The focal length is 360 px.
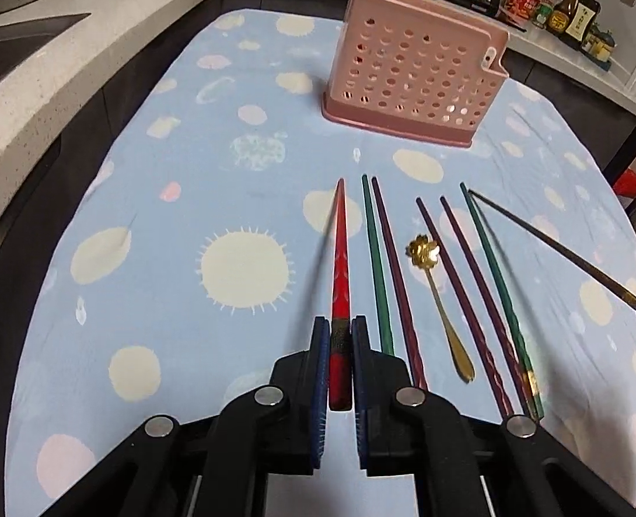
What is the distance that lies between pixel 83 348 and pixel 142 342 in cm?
4.2

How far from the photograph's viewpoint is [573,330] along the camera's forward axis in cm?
26.2

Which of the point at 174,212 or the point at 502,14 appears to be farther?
the point at 502,14

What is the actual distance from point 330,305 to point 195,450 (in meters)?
0.178

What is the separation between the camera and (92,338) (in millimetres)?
191

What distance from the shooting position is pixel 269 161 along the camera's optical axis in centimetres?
30.4

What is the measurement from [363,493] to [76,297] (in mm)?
217

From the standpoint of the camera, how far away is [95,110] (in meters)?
0.328

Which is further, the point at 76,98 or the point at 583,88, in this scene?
the point at 583,88

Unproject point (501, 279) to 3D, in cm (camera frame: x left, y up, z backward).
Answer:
(-15.3, -2.0, -27.3)

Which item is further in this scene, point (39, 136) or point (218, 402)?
point (39, 136)

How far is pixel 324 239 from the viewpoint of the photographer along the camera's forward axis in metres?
0.269

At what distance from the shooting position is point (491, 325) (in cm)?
25.2

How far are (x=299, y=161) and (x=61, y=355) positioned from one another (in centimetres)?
24.8

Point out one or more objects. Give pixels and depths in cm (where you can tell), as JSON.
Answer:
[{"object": "red chopstick", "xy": [341, 263]}, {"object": "gold spoon", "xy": [441, 315], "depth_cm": 25.0}, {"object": "brown chopstick", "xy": [569, 256]}, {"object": "blue spotted tablecloth", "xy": [153, 263], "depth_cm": 22.9}, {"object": "pink perforated basket", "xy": [415, 82], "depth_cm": 31.8}]

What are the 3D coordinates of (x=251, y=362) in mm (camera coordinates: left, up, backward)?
(40, -63, -208)

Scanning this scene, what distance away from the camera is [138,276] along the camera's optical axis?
0.727 feet

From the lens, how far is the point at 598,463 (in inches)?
7.38
